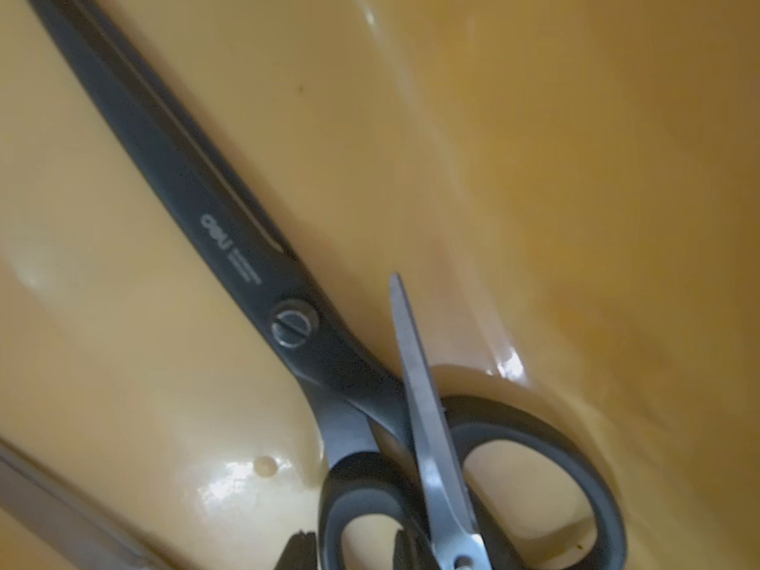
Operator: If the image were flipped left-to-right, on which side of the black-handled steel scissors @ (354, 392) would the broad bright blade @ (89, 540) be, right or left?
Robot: Right.
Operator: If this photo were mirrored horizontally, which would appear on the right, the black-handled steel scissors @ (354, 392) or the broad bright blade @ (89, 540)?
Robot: The broad bright blade.
